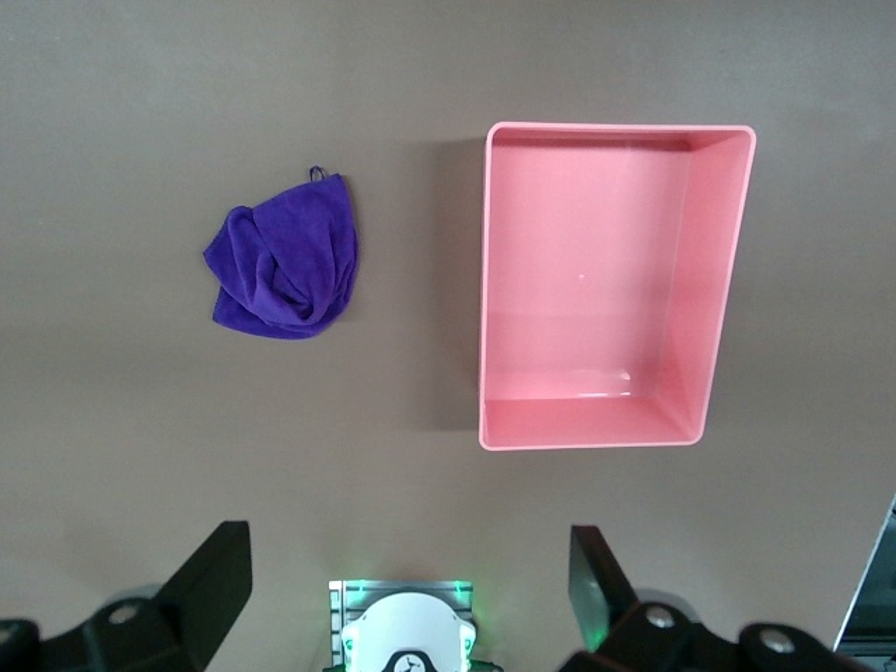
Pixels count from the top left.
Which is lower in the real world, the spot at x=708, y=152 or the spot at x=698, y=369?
spot at x=708, y=152

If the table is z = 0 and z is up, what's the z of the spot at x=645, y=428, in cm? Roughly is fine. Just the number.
7

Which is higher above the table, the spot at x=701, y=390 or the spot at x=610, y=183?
spot at x=701, y=390

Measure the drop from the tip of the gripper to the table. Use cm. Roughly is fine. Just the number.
46

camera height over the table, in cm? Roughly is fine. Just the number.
59

